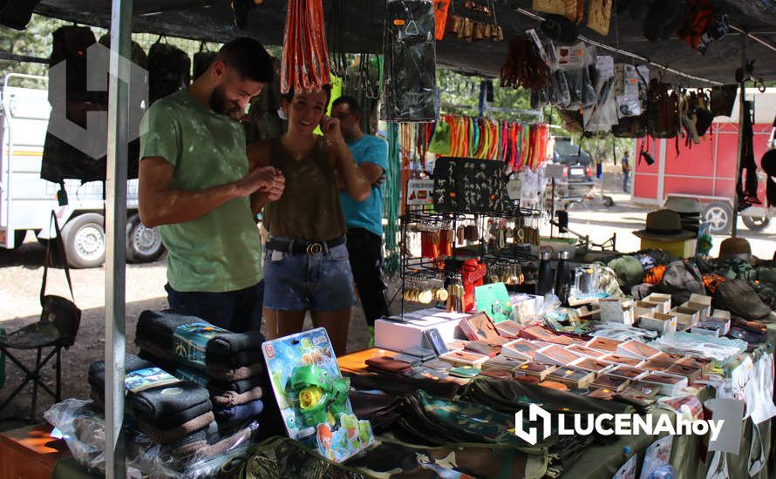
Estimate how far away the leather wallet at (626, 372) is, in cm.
268.4
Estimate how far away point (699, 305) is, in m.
3.832
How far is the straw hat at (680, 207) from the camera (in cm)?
634.0
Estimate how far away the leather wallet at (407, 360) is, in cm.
275.2
